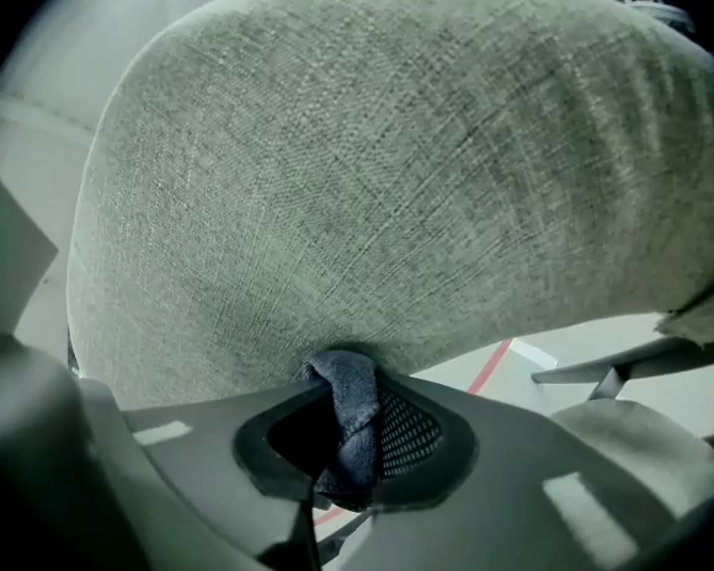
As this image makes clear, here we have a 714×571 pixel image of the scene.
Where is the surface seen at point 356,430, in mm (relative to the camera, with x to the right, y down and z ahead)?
(-1, 75, 83)

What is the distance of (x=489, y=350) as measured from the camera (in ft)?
1.641

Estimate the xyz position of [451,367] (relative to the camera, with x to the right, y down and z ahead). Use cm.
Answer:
(30.8, 27.1, 54.5)

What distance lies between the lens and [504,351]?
47.7 centimetres

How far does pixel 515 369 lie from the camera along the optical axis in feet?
1.451

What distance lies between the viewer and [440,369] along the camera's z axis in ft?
1.826

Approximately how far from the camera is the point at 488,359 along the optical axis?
494mm

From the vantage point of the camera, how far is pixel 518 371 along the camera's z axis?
1.430 feet

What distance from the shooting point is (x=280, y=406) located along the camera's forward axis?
2.85 inches

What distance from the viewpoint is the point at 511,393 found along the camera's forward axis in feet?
1.392
